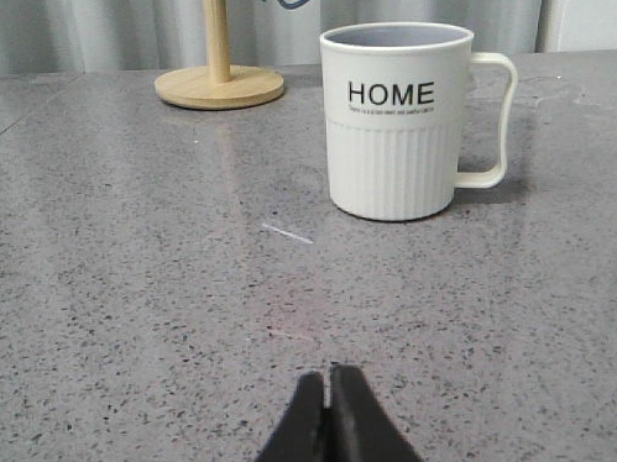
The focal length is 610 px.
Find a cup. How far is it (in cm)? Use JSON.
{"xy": [404, 120], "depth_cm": 31.8}
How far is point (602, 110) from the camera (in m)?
0.524
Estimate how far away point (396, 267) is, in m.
0.302
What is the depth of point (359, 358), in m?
0.240
